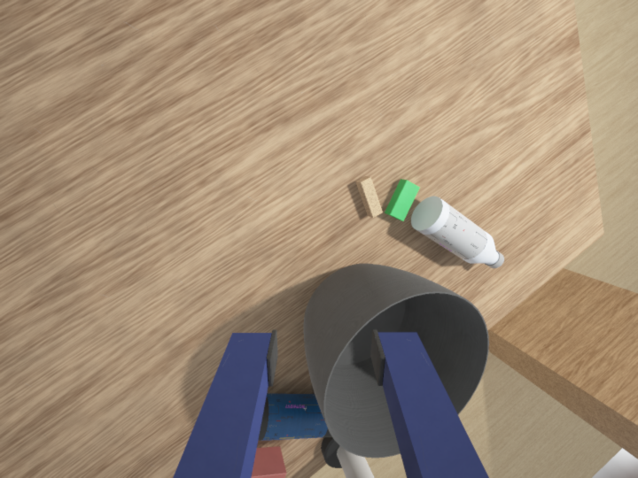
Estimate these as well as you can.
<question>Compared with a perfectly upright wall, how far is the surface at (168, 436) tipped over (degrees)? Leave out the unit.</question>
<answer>90</answer>
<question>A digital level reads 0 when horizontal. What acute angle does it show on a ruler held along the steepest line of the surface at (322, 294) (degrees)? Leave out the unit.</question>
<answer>77</answer>
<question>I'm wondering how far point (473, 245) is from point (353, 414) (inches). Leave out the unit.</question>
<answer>12.0</answer>
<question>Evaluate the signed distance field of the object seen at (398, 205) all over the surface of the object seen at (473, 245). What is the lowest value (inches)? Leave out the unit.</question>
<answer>0.7</answer>
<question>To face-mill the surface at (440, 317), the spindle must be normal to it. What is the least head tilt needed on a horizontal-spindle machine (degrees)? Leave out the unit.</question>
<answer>8</answer>
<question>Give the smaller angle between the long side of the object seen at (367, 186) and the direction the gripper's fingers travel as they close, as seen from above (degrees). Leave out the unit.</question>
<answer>66</answer>
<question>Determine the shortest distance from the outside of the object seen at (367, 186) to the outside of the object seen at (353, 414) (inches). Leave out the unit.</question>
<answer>2.7</answer>
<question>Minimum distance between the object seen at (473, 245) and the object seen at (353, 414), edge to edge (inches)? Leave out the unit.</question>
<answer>2.5</answer>
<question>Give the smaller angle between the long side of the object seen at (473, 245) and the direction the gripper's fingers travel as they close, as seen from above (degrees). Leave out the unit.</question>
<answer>31</answer>
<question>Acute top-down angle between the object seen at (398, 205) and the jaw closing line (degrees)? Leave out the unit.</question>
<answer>64</answer>
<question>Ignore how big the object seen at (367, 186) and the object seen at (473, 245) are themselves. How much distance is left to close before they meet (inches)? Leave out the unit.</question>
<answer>2.3</answer>
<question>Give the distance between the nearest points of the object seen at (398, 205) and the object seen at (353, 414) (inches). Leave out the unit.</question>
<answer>2.8</answer>
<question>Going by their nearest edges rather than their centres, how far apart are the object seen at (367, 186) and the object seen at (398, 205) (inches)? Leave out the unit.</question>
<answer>0.5</answer>
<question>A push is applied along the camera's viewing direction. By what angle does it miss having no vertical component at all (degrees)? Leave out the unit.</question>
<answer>65</answer>
